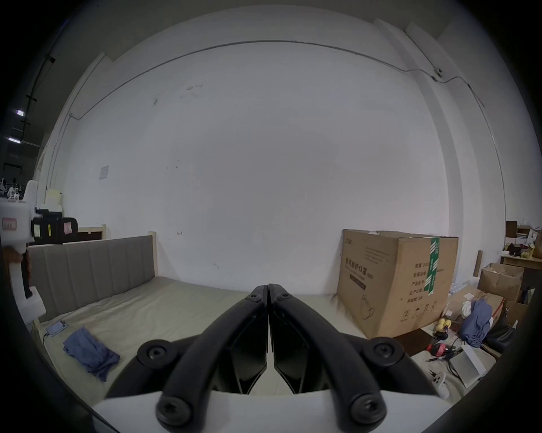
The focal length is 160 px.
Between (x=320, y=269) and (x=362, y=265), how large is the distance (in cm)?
38.6

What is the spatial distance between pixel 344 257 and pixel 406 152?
1171 millimetres

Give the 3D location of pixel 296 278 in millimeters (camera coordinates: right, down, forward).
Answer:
(185, 458, 1122)

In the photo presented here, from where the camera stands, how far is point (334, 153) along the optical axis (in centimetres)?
112.1

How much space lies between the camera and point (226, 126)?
3.814 ft

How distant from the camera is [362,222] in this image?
1.109 meters

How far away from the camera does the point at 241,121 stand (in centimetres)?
115.8

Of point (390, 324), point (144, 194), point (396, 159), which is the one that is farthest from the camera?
point (144, 194)

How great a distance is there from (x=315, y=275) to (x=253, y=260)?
1.567ft

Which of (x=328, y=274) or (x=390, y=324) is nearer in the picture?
(x=390, y=324)

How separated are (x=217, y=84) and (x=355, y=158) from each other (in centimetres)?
147.9

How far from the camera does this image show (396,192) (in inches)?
42.95

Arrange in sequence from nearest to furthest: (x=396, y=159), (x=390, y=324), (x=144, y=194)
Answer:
(x=390, y=324), (x=396, y=159), (x=144, y=194)

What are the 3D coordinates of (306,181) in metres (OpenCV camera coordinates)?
(0.255, -0.255, 1.130)

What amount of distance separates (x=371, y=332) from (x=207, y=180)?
1.420m

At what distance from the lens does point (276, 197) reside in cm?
113.8

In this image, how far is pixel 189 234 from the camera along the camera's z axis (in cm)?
115.9

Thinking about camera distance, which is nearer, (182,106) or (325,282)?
(325,282)

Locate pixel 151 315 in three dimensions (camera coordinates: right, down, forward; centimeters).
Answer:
(-63.5, 52.0, 58.5)

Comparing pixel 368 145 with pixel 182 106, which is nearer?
pixel 368 145

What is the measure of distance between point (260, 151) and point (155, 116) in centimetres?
130.3

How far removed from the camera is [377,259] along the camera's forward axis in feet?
2.099

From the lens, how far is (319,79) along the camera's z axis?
112.8 centimetres
